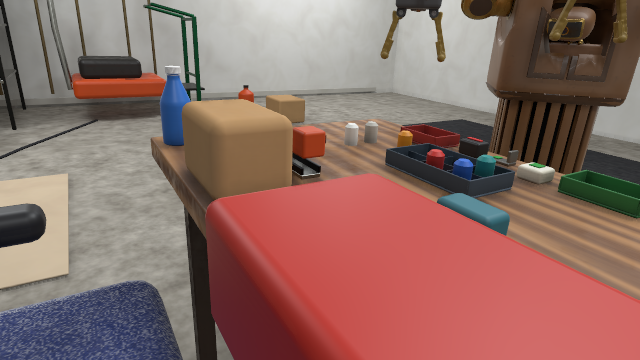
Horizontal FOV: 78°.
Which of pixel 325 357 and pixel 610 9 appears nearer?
pixel 325 357

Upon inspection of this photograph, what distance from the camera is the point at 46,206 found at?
226.6cm

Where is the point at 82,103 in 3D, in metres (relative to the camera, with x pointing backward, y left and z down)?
(-5.229, 3.133, -1.009)

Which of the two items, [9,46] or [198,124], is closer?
[198,124]

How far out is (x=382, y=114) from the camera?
5516 mm

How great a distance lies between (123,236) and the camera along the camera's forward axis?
2006mm

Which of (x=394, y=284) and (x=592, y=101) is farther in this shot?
(x=592, y=101)

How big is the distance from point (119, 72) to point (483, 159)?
462.9cm

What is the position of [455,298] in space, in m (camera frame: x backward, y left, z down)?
(-0.206, -0.070, 0.062)

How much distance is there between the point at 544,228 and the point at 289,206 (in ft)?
1.420

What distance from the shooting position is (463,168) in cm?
66.9

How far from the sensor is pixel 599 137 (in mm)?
4683

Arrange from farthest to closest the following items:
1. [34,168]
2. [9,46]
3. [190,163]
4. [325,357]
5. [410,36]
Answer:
1. [410,36]
2. [9,46]
3. [34,168]
4. [190,163]
5. [325,357]

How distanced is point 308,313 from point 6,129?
4861mm

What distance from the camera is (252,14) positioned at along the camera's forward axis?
5.991 metres

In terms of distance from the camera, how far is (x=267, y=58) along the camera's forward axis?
632.7 centimetres

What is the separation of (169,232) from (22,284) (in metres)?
0.644

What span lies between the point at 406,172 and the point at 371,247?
0.534 metres

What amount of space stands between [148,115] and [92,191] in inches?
98.84

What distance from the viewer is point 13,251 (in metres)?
1.807

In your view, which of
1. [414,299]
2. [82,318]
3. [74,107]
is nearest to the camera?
[414,299]

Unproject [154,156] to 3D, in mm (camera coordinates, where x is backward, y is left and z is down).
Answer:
(-931, 389, -55)

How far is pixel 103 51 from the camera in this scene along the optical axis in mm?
5166
